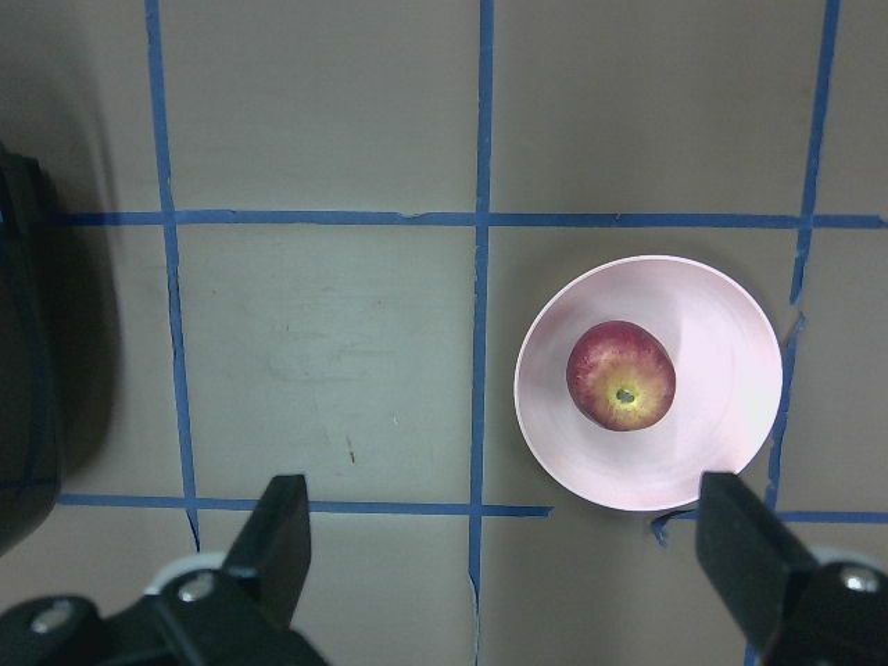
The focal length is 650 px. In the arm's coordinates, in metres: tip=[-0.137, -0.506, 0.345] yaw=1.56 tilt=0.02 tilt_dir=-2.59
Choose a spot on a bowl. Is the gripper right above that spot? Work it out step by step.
Bowl: pixel (713, 329)
Spot straight below the gripper: (486, 297)
Offset right in the picture ≈ 0.172 m
Offset up in the picture ≈ -0.025 m
Picture right, in the arm's axes = (cos(yaw), sin(yaw)) = (cos(1.56), sin(1.56)) = (0.011, 1.000)
Picture up, in the arm's axes = (-sin(yaw), cos(yaw)) = (-1.000, 0.011)
Move = offset right * picture right + offset up * picture up = 0.172 * (0.011, 1.000) + (-0.025) * (-1.000, 0.011) = (0.027, 0.172) m
Goal = tip + move = (-0.137, -0.506) + (0.027, 0.172) = (-0.110, -0.334) m
Distance to move = sqrt(0.027^2 + 0.172^2) = 0.174 m
Lined up (within 0.02 m)? 0.174 >= 0.02, so no
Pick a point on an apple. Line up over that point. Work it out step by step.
Apple: pixel (620, 371)
Spot straight below the gripper: (486, 297)
Offset right in the picture ≈ 0.088 m
Offset up in the picture ≈ -0.040 m
Picture right, in the arm's axes = (cos(yaw), sin(yaw)) = (cos(1.56), sin(1.56)) = (0.011, 1.000)
Picture up, in the arm's axes = (-sin(yaw), cos(yaw)) = (-1.000, 0.011)
Move = offset right * picture right + offset up * picture up = 0.088 * (0.011, 1.000) + (-0.040) * (-1.000, 0.011) = (0.041, 0.088) m
Goal = tip + move = (-0.137, -0.506) + (0.041, 0.088) = (-0.096, -0.418) m
Distance to move = sqrt(0.041^2 + 0.088^2) = 0.097 m
Already lined up (within 0.02 m)? 0.097 >= 0.02, so no
